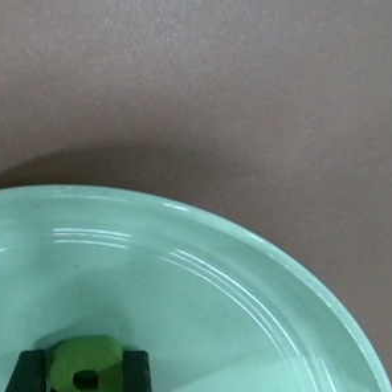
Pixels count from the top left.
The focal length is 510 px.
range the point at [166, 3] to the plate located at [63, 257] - 0.077 m
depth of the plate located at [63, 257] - 0.145 m
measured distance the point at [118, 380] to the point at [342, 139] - 0.097 m
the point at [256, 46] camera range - 0.149 m
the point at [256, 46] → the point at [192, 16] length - 0.020 m
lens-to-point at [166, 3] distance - 0.142 m
